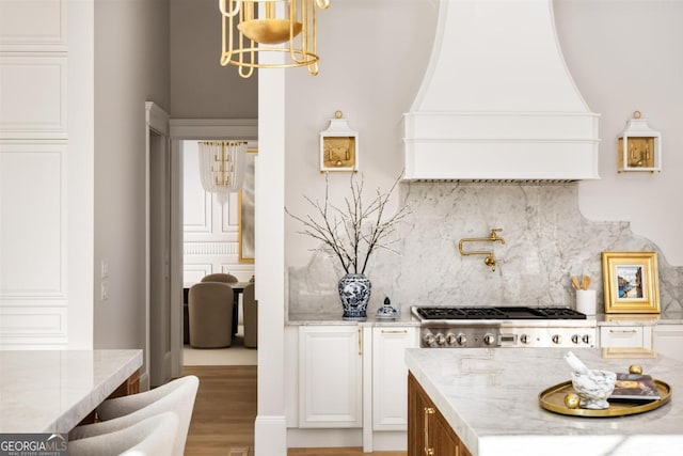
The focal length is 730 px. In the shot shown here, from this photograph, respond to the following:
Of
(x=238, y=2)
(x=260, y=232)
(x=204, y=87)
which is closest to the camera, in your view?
(x=238, y=2)

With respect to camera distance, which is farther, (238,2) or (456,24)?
(456,24)

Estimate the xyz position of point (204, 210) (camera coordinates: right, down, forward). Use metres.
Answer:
(-2.07, -0.26, 10.95)

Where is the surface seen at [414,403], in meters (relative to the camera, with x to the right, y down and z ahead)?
(0.31, 0.74, 3.07)

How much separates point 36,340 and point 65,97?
1.39m

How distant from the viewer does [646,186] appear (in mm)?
5359

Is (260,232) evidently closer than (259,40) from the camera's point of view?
No

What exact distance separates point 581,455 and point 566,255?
3.63m

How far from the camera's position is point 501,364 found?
2.77 metres

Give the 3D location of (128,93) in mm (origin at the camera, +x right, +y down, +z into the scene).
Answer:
(-1498, -946, 5113)

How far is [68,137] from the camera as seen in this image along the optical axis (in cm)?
414

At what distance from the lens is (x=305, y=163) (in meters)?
5.25

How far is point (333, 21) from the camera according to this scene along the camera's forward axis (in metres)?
5.29

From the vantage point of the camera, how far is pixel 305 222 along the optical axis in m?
5.23

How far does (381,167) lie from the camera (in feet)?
17.3

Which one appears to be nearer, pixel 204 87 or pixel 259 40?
pixel 259 40

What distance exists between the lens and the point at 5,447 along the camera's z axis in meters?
1.80

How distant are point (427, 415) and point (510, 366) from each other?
364 mm

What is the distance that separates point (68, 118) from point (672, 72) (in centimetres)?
423

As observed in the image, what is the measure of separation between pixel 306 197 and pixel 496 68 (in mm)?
1585

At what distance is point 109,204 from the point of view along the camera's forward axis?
456 centimetres

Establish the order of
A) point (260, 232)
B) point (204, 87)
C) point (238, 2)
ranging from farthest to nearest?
point (204, 87), point (260, 232), point (238, 2)

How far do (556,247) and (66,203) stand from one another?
3.35 m
